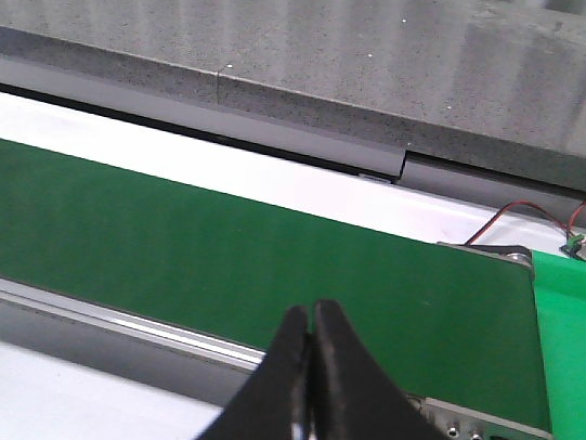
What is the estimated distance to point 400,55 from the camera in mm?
707

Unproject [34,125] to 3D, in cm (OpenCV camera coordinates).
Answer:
(-31.5, -11.6, 66.1)

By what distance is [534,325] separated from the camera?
1.239ft

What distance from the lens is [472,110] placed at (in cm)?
59.4

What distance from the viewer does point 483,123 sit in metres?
0.57

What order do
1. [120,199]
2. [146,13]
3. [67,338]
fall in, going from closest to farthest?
1. [67,338]
2. [120,199]
3. [146,13]

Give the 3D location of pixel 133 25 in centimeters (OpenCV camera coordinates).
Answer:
(-20.4, -25.0, 68.6)

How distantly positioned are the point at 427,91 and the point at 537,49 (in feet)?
0.96

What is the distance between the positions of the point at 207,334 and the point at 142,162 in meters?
0.33

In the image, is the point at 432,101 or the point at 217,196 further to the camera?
the point at 432,101

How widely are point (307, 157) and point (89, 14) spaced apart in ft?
1.14

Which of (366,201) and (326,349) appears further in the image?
(366,201)

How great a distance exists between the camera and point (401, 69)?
668 mm

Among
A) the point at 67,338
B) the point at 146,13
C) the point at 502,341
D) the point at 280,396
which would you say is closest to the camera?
the point at 280,396

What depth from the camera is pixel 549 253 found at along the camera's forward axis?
550mm

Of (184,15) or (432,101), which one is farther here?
(184,15)

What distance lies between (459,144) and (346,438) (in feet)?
1.75

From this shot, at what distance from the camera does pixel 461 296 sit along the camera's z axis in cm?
39.4

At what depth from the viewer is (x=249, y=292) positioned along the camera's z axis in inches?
14.92

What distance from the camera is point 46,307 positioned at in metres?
0.37

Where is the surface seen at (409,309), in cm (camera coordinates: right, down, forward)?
(8.3, 6.3, 37.9)

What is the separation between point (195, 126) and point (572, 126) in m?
0.44

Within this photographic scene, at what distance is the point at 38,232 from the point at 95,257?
0.05m
